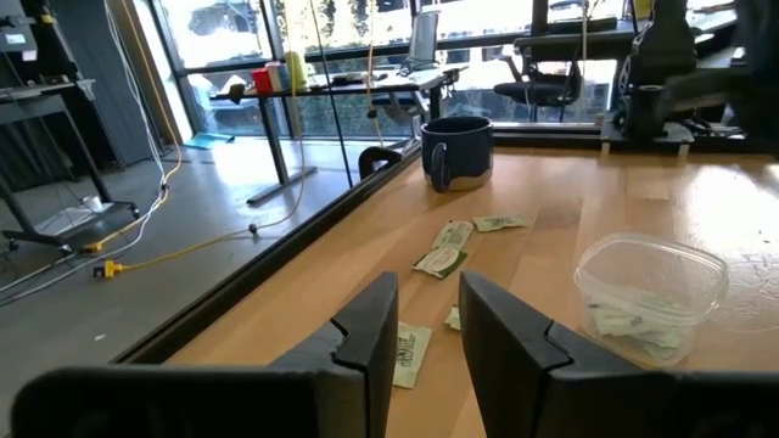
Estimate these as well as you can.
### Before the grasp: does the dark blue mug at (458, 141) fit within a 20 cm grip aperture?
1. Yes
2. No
1

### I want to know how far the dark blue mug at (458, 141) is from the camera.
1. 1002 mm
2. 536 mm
2

